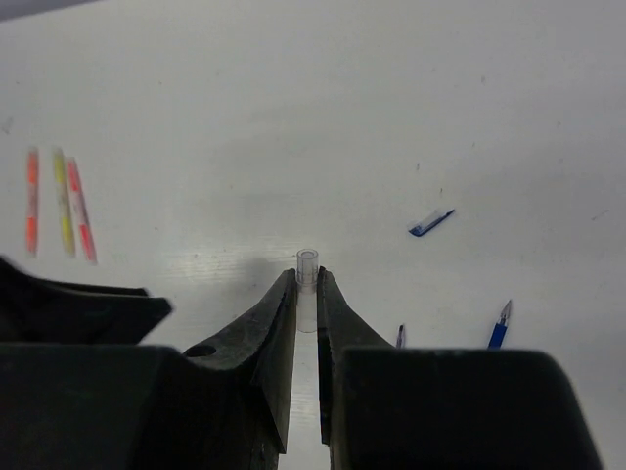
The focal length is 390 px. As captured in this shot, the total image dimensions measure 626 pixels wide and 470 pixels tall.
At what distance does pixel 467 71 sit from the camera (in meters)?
0.420

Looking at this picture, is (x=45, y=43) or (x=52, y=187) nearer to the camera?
(x=52, y=187)

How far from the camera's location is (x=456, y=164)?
406 millimetres

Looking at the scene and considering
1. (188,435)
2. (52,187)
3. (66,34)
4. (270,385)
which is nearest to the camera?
(188,435)

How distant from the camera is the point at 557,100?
1.296 feet

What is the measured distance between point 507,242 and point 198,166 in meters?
0.360

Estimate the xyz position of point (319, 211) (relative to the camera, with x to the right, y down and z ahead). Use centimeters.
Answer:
(-0.2, -2.3, 43.0)

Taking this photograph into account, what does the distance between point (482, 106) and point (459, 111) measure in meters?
0.025

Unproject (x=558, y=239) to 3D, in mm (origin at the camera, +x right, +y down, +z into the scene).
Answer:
(234, 6, 375)

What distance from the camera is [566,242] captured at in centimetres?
37.3

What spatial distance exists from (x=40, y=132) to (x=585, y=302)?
0.695m

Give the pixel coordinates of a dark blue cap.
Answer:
(430,222)

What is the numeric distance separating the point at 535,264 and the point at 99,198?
516 millimetres

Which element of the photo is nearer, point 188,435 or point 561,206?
point 188,435

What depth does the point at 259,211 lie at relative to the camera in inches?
17.48

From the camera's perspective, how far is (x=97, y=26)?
53.9 cm

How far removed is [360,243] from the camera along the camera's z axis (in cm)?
41.5

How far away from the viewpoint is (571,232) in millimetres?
373

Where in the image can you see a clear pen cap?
(307, 260)
